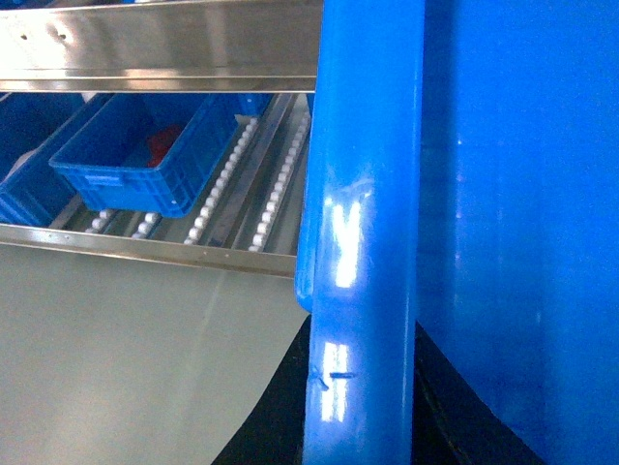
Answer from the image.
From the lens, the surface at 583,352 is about 19.5cm away.
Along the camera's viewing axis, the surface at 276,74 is 40.8cm out.
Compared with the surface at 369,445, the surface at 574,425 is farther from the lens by 12.6cm.
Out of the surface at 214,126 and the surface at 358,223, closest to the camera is the surface at 358,223.
